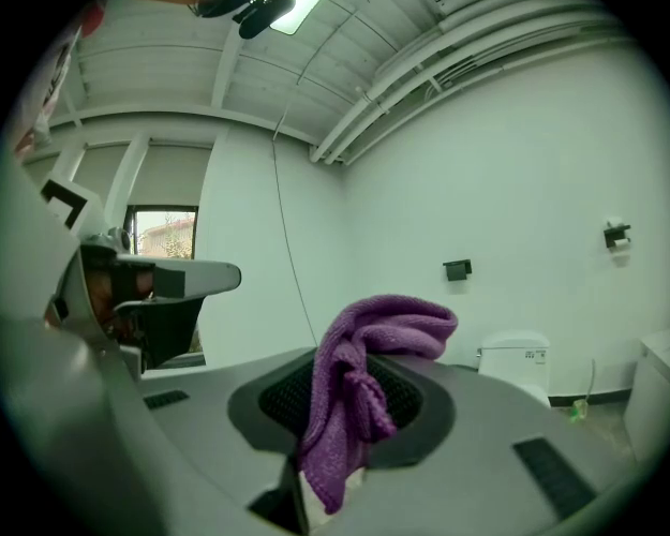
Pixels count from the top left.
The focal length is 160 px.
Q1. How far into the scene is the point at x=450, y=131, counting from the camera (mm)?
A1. 916

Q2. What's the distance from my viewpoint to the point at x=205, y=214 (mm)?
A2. 1075

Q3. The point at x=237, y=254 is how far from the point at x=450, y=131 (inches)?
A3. 80.7

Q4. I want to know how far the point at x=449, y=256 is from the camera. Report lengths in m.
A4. 1.057

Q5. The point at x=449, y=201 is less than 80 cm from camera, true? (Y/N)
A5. N

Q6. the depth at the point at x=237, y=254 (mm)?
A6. 1201

